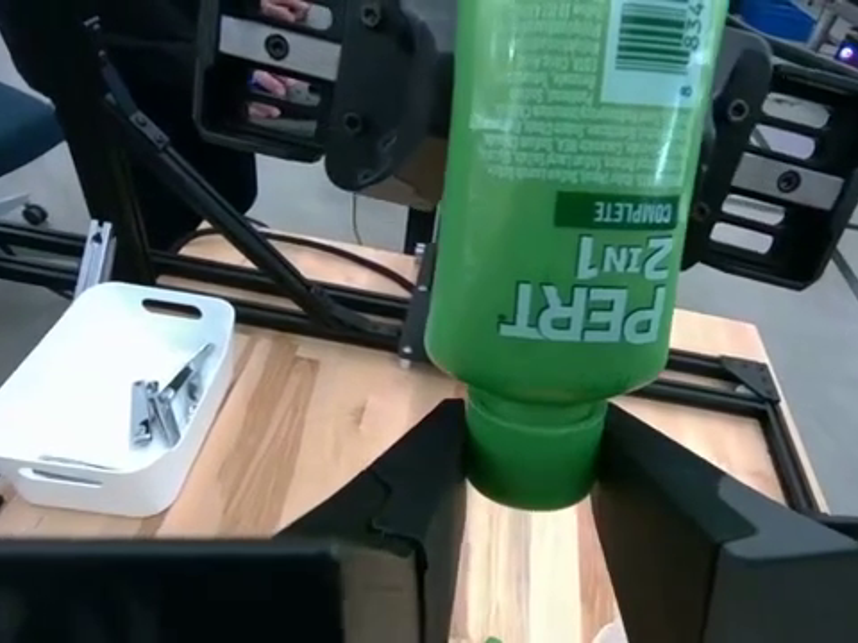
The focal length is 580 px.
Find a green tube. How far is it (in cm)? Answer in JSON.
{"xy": [585, 72], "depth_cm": 6.9}
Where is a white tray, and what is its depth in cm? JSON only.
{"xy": [124, 338], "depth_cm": 55.9}
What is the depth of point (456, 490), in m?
0.085
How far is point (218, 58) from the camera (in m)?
0.155
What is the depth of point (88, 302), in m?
0.529
